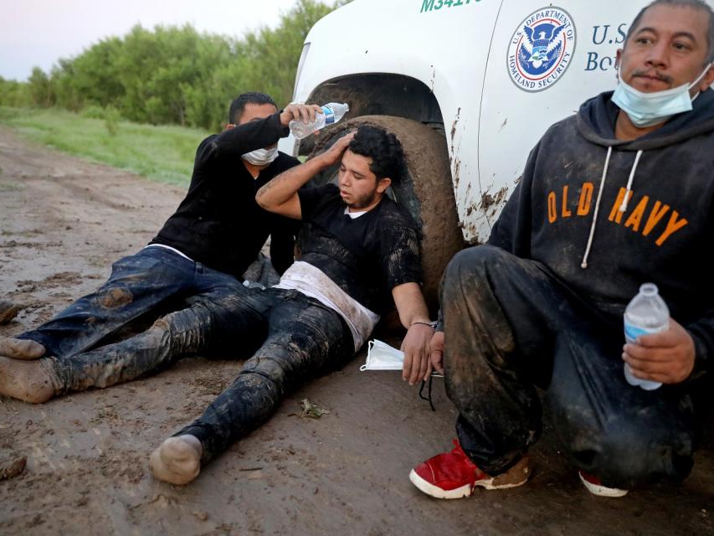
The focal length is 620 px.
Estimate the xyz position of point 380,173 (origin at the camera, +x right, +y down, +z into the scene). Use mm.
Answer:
(120, -481, 3176)

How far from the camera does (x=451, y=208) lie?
10.6 ft

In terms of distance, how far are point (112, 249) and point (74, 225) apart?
1181mm

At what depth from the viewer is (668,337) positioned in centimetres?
159

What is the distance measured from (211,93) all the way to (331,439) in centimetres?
2916

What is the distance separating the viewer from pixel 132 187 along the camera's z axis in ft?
31.1

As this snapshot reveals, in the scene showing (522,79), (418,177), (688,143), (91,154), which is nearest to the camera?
(688,143)

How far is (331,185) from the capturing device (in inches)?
139

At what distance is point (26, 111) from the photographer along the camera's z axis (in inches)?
1086

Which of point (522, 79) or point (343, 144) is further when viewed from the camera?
point (343, 144)

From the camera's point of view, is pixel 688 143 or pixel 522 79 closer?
pixel 688 143

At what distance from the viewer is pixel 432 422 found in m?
2.64

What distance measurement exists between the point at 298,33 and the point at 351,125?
78.6 ft

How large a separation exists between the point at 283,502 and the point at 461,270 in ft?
3.14

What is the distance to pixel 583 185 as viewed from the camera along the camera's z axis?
2.07 meters

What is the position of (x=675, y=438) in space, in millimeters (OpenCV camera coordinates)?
(893, 477, 1727)

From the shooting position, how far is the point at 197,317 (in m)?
3.00

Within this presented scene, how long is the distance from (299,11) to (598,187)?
25745 millimetres

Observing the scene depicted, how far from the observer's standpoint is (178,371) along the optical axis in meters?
3.03

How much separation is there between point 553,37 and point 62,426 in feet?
8.22

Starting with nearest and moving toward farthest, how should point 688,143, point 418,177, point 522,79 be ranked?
point 688,143 < point 522,79 < point 418,177

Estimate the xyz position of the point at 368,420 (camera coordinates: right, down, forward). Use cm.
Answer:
(5, 64, 263)

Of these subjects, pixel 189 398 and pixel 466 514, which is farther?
pixel 189 398
